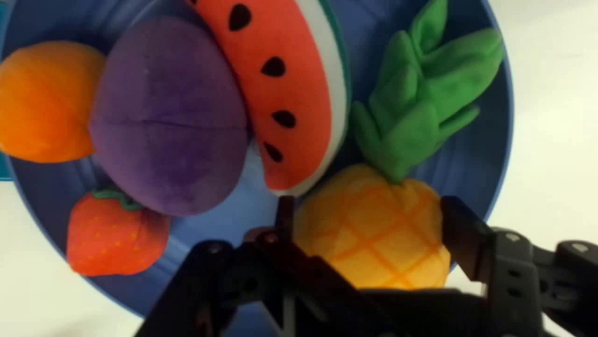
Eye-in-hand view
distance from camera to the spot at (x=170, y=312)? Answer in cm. 8.6
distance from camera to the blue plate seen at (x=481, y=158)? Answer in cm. 18.2
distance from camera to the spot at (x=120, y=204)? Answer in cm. 17.7
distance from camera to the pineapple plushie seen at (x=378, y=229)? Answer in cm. 14.4
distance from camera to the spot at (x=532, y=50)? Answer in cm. 18.8
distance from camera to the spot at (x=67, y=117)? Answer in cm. 15.0
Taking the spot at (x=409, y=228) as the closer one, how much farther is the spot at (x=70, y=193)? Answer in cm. 5.2
